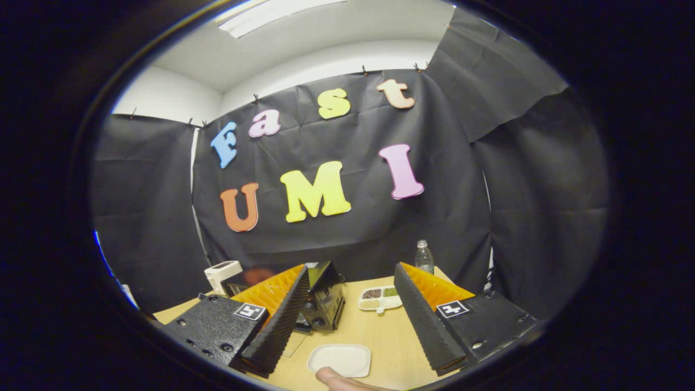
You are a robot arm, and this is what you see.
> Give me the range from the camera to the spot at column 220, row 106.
115 centimetres
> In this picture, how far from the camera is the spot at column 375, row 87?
91 centimetres
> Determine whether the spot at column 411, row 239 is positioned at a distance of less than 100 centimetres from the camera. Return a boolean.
true
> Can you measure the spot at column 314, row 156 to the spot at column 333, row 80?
68 centimetres
